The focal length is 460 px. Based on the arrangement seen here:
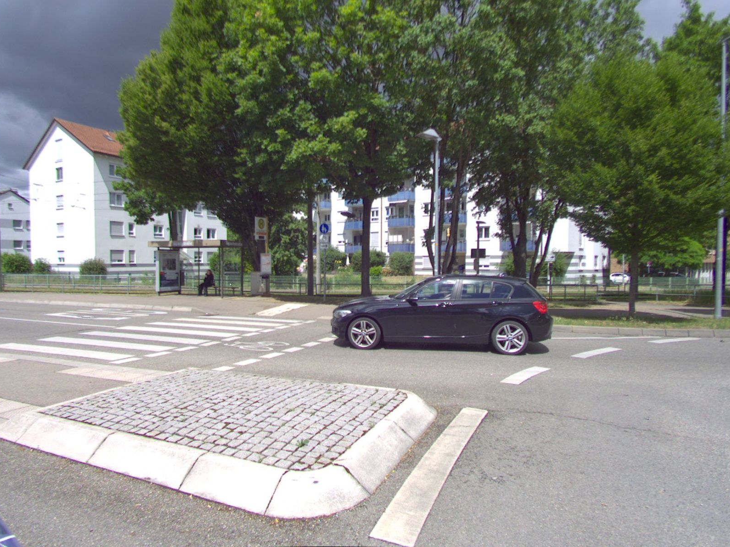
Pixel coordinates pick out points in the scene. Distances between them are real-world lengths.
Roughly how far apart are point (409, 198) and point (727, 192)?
3726cm

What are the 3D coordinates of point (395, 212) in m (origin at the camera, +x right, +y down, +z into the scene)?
(3.29, -6.50, 50.34)

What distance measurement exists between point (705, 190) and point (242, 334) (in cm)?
1110

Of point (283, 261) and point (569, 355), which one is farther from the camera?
point (283, 261)

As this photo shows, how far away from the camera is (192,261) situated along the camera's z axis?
5042 centimetres

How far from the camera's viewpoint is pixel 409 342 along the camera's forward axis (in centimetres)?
937

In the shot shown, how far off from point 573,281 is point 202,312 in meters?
35.2

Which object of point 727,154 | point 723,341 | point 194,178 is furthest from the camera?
point 194,178

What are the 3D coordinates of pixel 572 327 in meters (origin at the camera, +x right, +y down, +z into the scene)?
(3.66, 0.92, 8.40)

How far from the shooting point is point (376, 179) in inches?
735

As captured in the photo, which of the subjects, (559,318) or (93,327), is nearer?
(559,318)

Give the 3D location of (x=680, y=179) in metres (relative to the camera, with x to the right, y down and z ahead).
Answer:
(7.26, -2.11, 11.13)

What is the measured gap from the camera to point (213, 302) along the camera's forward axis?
17.1 m

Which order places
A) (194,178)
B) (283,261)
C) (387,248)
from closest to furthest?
1. (194,178)
2. (283,261)
3. (387,248)

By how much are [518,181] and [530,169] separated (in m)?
0.99

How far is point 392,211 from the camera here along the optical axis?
166 feet

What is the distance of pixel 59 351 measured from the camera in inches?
314

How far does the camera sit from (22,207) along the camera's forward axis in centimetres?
5984

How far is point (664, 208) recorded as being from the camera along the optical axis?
11318 mm

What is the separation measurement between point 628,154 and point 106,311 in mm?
16723

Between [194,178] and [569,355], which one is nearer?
[569,355]

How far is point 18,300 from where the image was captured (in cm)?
1987

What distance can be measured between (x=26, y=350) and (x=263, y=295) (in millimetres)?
11782
